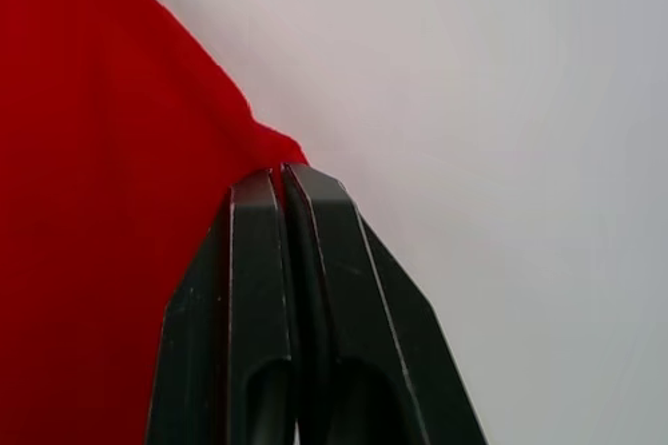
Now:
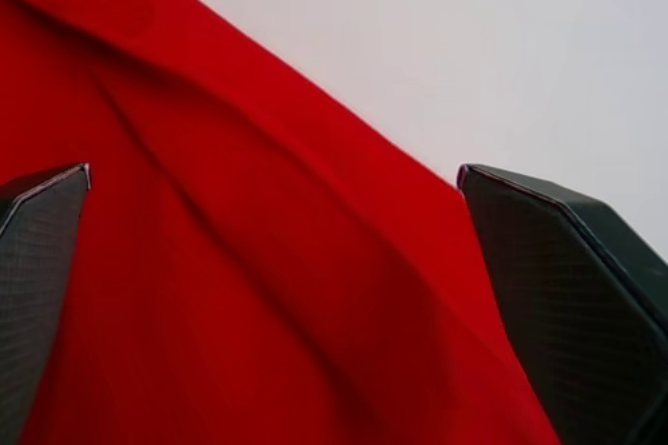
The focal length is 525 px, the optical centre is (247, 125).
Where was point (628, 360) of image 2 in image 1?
on the gripper
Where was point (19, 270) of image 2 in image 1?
on the gripper
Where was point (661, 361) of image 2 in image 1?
on the gripper
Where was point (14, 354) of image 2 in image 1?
on the gripper
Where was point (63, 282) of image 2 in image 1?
on the gripper
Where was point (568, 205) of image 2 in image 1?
on the gripper
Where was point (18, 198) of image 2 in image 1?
on the gripper
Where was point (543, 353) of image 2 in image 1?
on the gripper
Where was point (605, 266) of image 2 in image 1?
on the gripper
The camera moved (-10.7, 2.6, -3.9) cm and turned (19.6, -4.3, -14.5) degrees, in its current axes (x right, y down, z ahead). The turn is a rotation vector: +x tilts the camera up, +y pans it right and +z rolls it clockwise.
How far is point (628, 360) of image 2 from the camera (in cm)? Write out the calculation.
Same point in image 1: it moves with the camera, so can't triangulate
Depth ~ 5.9 cm
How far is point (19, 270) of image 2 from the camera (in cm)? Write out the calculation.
Same point in image 1: it moves with the camera, so can't triangulate
Depth ~ 7.1 cm
